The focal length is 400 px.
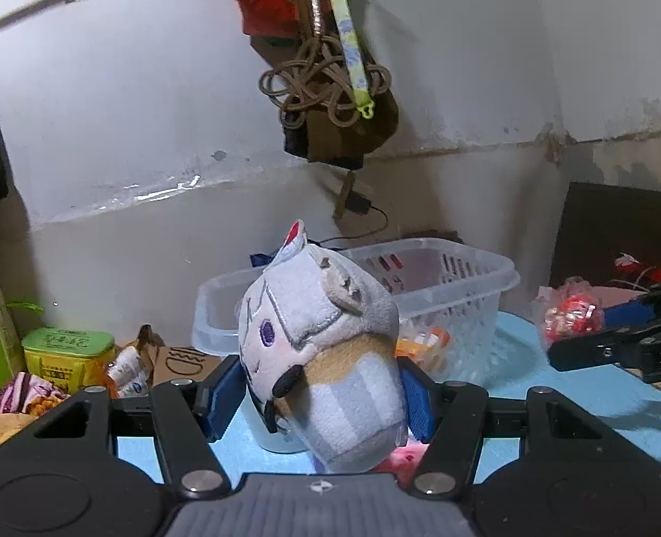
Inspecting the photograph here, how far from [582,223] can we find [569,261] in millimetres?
138

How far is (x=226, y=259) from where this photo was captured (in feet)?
3.456

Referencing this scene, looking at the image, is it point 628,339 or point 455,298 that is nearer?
point 628,339

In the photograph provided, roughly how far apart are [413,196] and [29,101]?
1.197 metres

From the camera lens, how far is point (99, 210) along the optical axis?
94.6 cm

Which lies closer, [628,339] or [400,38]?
[628,339]

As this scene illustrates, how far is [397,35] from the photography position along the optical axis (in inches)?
39.91

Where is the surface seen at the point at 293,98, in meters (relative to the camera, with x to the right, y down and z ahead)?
(-0.080, -0.379, 0.816)

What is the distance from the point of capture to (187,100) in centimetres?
94.4

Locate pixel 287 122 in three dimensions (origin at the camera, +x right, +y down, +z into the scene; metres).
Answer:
(-0.094, -0.325, 0.833)

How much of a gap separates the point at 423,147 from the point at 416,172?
79mm

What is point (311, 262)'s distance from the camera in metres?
0.130

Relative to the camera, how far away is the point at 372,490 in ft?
0.194

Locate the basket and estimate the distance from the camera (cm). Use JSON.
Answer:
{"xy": [466, 291], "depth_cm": 29.6}

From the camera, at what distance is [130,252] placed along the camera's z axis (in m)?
0.989

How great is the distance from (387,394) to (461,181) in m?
1.144

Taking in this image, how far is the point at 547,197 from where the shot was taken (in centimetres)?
122.6

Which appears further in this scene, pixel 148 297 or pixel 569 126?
pixel 569 126

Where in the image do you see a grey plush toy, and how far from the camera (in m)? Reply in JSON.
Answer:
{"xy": [318, 349], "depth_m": 0.120}
